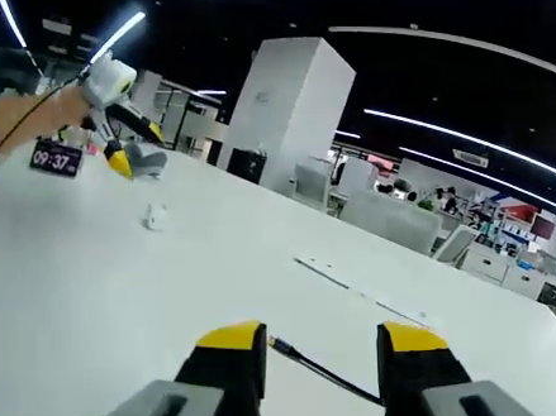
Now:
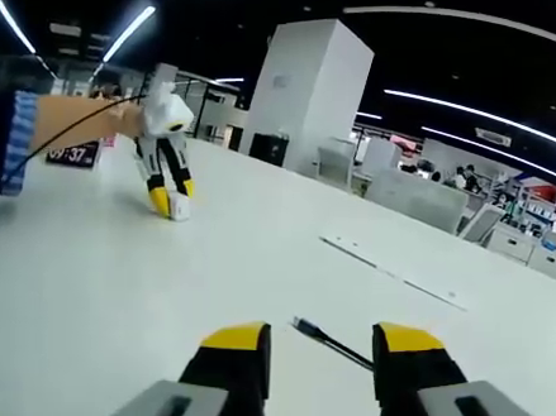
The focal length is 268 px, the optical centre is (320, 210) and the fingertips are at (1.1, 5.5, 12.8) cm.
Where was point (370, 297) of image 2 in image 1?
[343, 317]
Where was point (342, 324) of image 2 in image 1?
[317, 343]
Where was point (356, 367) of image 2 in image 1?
[331, 385]
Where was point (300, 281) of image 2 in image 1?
[275, 300]
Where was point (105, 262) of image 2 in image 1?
[86, 270]
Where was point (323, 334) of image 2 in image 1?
[297, 353]
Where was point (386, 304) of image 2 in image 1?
[359, 323]
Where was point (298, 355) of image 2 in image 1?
[275, 371]
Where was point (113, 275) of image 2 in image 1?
[94, 283]
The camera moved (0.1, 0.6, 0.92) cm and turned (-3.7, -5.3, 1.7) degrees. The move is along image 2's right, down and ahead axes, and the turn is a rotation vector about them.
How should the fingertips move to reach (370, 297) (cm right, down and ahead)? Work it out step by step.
Match in image 1: (343, 317)
Lens distortion: small
Corrected for the turn = (343, 317) rotated by (3.7, 5.3, -1.7) degrees = (370, 298)
Shift in y = 298 - 297 = 1 px, too small to triangulate
Estimated depth ~ 33.9 cm
Right of the camera ~ 6.7 cm
Down from the camera ~ 11.7 cm
From the fingertips = (right, down, depth) - fingertips = (6.7, 11.7, 33.9) - (1.1, 5.5, 12.8) = (5.6, 6.2, 21.1) cm
Between the fingers? no
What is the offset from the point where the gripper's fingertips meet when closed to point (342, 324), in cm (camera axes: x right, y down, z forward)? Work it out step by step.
Match in image 1: (317, 343)
Lens distortion: too large to triangulate
Estimated depth ~ 26.8 cm
Right of the camera ~ 2.4 cm
Down from the camera ~ 12.3 cm
From the fingertips = (right, down, depth) - fingertips = (2.4, 12.3, 26.8) - (1.1, 5.5, 12.8) = (1.3, 6.8, 14.0) cm
Between the fingers? no
